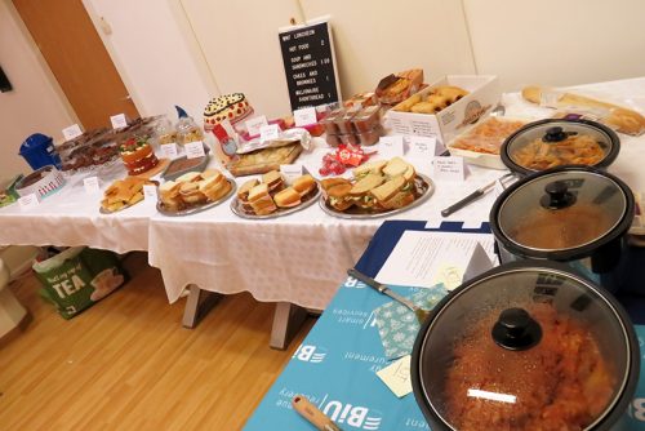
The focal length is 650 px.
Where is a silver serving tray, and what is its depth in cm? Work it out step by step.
Pixel: (364, 214)
Endpoints: (329, 214), (434, 190)
Size in the image = sqrt((434 - 329)**2 + (214 - 190)**2) = 108 px
Physical size ~ 31.9 cm
Depth = focal length * physical size / size in the image = 650 * 31.9 / 108 = 192.0 cm
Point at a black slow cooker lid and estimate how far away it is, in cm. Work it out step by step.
Pixel: (563, 213)
Endpoints: (492, 225), (632, 201)
Size in the image = sqrt((632 - 492)**2 + (225 - 201)**2) = 142 px
Physical size ~ 27.7 cm
Depth = focal length * physical size / size in the image = 650 * 27.7 / 142 = 126.8 cm
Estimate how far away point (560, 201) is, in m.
1.278
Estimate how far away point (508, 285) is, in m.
1.181
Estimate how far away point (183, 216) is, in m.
2.360
